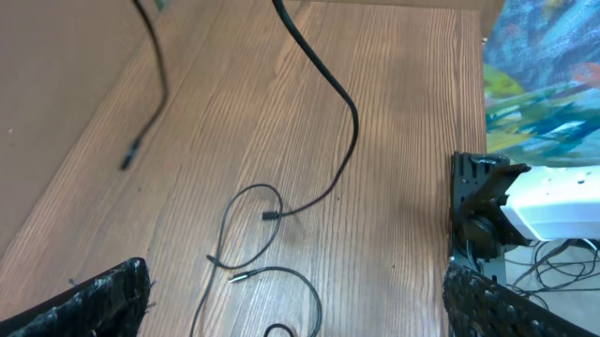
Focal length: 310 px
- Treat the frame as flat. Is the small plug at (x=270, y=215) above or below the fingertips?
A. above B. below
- A
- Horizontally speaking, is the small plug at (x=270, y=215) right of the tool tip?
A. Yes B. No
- B
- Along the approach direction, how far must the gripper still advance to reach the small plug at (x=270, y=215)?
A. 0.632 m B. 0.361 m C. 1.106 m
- B
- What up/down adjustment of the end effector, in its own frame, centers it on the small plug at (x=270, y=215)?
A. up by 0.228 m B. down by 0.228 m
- B
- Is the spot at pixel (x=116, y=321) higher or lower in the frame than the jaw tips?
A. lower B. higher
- A
